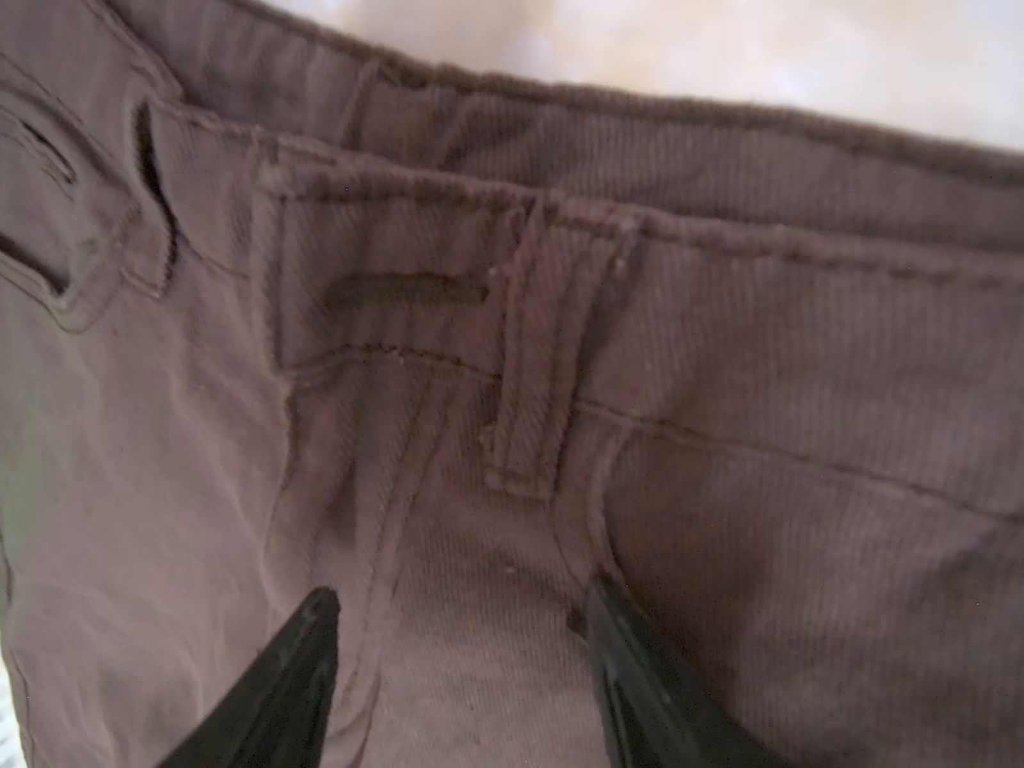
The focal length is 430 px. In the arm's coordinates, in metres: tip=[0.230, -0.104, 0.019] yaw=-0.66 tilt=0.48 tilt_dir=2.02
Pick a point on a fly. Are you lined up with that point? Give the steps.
Fly: at (406, 498)
Spot straight below the gripper: (472, 601)
Offset right in the picture ≈ -0.017 m
Offset up in the picture ≈ 0.021 m
Picture right, in the arm's axes = (cos(yaw), sin(yaw)) = (cos(-0.66), sin(-0.66)) = (0.790, -0.613)
Picture up, in the arm's axes = (-sin(yaw), cos(yaw)) = (0.613, 0.790)
Move = offset right × picture right + offset up × picture up = -0.017 × (0.790, -0.613) + 0.021 × (0.613, 0.790) = (-0.001, 0.027) m
New position = tip + move = (0.230, -0.104) + (-0.001, 0.027) = (0.229, -0.077) m
Length of the move = √((-0.001)² + 0.027²) = 0.027 m
Lined up (within 0.02 m)? 0.027 ≥ 0.02, so no
